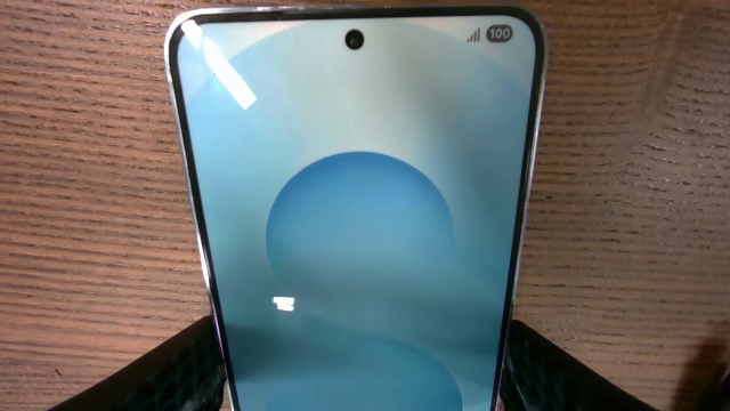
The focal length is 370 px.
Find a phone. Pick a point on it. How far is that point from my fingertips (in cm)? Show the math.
Where the fingertips would meet: at (362, 337), depth ≈ 9.5 cm
Phone: at (358, 109), depth ≈ 7.1 cm
Ahead = object depth - fingertip depth = 7.1 - 9.5 = -2.4 cm
Right of the fingertips ≈ 0.0 cm
Down from the fingertips ≈ -5.2 cm
Straight-line distance = sqrt(ahead^2 + right^2 + down^2) = sqrt((-2.4)^2 + 0.0^2 + (-5.2)^2) = 5.7 cm
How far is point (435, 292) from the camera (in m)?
0.083
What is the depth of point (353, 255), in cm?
8.0
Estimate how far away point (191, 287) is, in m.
0.093
